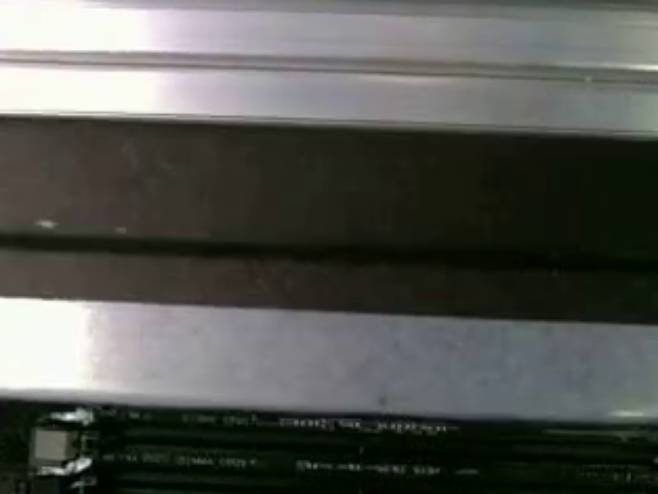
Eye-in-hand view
Estimate how far pixel (57, 74) lies from pixel (543, 47) in the physical scene. Measure in mm.

140 mm

What distance separates pixel (30, 32) from pixel (614, 476)? Measure in mm.

197 mm

What's the range from the camera to pixel (265, 40)? Measure in mm.

240 mm

